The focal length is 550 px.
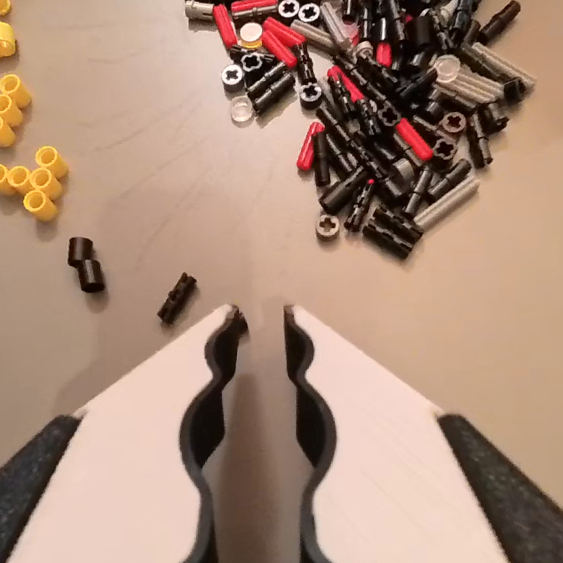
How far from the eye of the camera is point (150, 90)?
8.02 inches

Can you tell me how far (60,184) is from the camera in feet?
0.633

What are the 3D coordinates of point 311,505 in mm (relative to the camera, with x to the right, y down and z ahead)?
(4, 33, 76)

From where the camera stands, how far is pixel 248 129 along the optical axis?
0.636 feet

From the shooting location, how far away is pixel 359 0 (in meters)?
0.203

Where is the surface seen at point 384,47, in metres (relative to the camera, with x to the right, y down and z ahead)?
(0.033, -0.073, 0.193)

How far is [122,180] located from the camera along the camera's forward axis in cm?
19.1

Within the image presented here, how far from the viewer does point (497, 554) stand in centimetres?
6.8

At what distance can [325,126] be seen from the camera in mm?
186

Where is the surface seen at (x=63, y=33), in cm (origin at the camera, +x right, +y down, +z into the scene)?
(-8.1, -8.8, 21.7)

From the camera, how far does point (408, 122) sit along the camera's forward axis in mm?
183

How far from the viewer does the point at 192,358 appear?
110 millimetres
